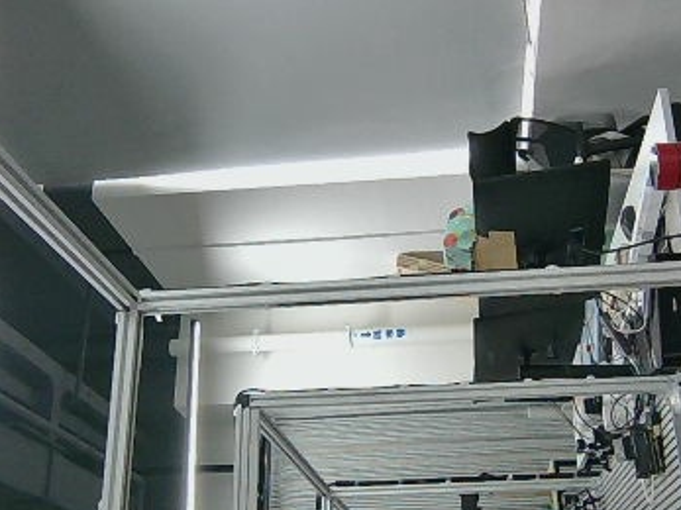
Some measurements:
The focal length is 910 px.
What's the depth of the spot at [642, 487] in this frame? ~219.4 cm.
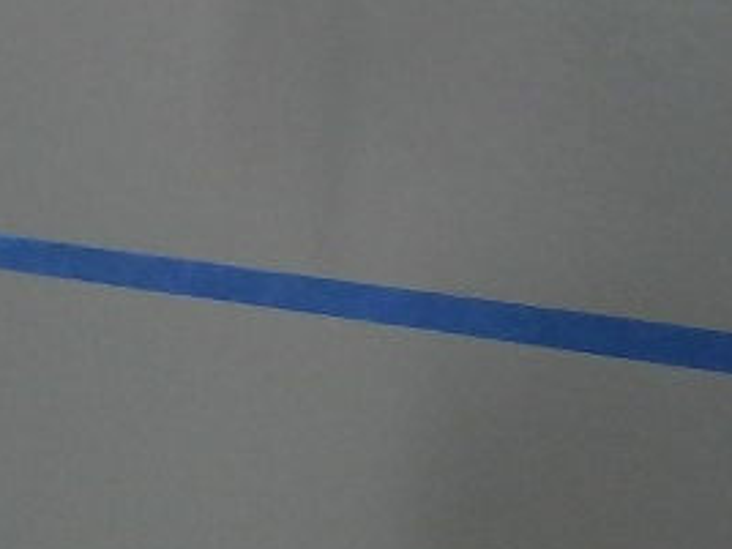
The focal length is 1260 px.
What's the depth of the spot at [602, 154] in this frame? ~30.8 cm.
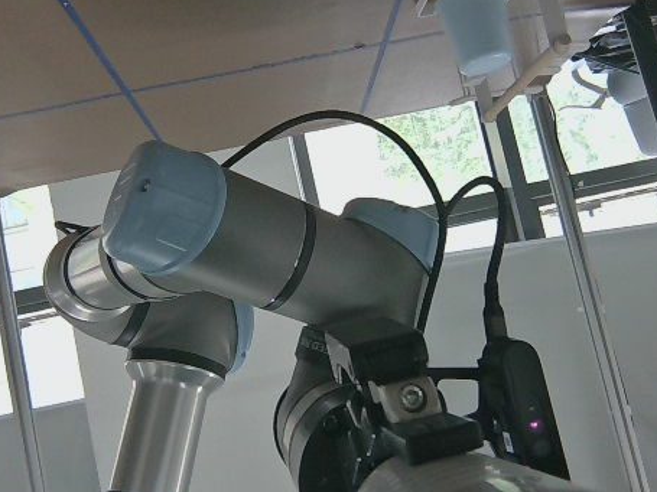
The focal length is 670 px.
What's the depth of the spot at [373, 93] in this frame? ~125.2 cm.
